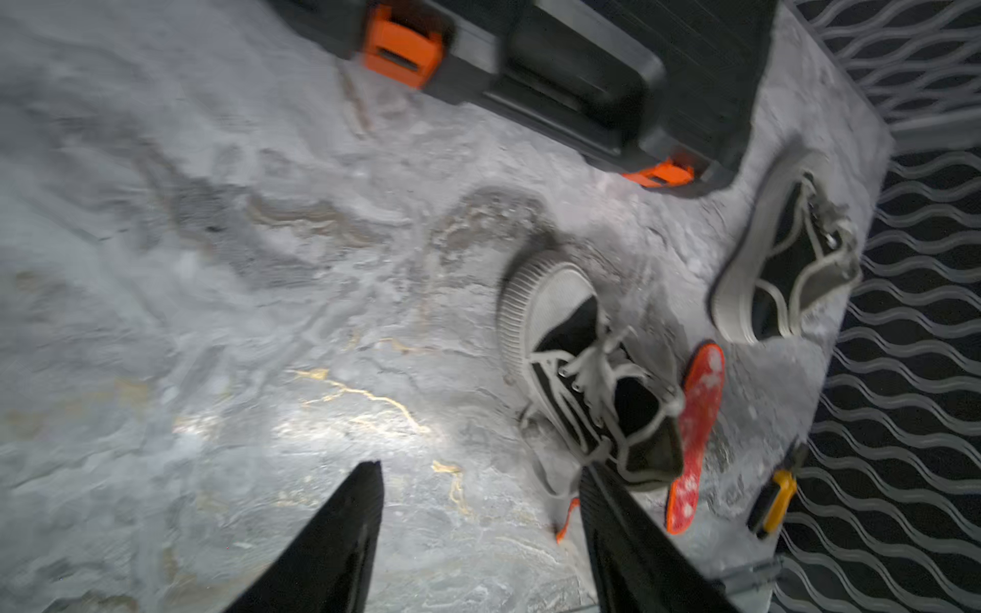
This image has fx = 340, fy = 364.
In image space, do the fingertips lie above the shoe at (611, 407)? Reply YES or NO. NO
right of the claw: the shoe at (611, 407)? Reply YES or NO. YES
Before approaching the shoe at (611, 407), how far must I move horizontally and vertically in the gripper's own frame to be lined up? right by 0.10m, then down by 0.10m
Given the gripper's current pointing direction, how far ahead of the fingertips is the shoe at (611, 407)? 0.13m
